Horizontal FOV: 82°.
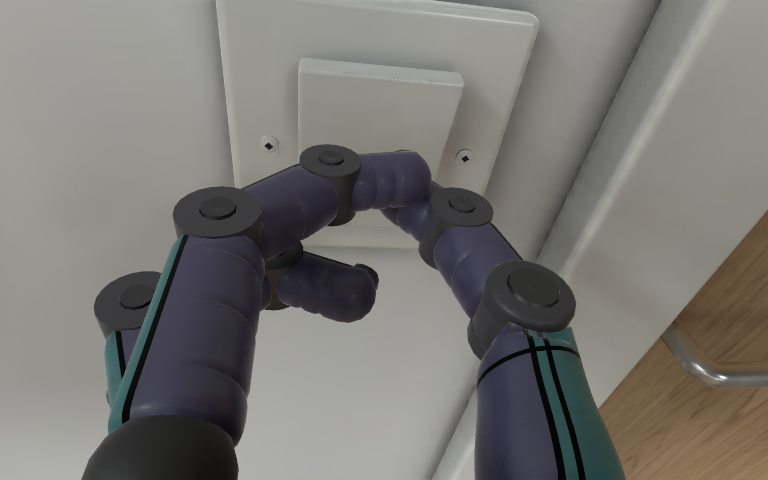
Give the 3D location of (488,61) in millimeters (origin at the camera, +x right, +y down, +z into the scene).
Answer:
(30, -50, 125)

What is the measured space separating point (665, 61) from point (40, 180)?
0.638ft

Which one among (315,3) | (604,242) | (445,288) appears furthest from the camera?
(445,288)

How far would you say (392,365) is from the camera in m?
0.24

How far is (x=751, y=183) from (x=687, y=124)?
41 mm

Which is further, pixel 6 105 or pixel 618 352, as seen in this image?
pixel 618 352

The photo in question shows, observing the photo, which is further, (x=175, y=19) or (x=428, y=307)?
(x=428, y=307)

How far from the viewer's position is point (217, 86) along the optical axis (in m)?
0.13

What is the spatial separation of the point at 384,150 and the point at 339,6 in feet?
0.13

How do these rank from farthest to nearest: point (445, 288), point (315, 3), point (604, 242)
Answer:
point (445, 288) → point (604, 242) → point (315, 3)

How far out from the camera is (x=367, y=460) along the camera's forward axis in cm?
31.0

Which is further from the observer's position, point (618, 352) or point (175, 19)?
point (618, 352)

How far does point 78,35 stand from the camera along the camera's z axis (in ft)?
0.39

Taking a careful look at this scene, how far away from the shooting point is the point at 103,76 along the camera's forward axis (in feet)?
0.41

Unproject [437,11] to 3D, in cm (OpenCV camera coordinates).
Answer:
(1.4, -6.0, 11.6)

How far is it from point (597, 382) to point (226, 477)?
22.9 centimetres

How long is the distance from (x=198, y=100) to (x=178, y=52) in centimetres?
1.4

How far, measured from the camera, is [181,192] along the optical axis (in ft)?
0.51

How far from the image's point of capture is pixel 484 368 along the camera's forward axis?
0.06 metres

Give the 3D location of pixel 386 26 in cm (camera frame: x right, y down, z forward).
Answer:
(0.1, -5.6, 11.7)

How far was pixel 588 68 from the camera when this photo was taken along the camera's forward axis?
139mm

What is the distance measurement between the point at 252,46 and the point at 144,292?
0.08 metres

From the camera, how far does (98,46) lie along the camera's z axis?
0.398 ft
